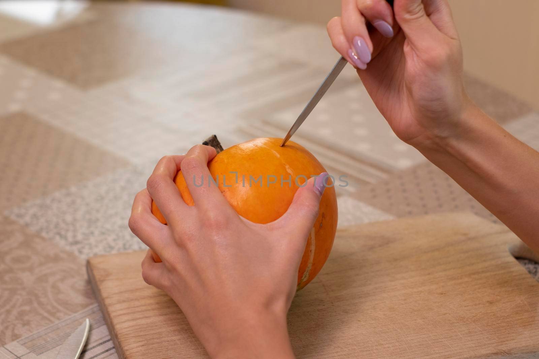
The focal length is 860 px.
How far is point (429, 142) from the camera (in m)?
0.78
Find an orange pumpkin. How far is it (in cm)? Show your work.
Location: (271, 194)
Edges: (216, 156), (334, 234)
Span in pixels = √((334 − 216)² + (234 − 156)²) = 141 px
Physical span ≈ 11.9 cm
Depth = focal length × physical span / span in pixels = 860 × 11.9 / 141 = 72.6 cm
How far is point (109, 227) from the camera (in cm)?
94.7
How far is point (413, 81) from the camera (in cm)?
74.9
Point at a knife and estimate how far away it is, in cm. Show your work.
Location: (316, 97)
Edges: (281, 146), (344, 59)
Span in pixels = √((344 − 281)² + (146 − 59)²) = 107 px
Physical span ≈ 9.1 cm
Depth = focal length × physical span / span in pixels = 860 × 9.1 / 107 = 73.1 cm
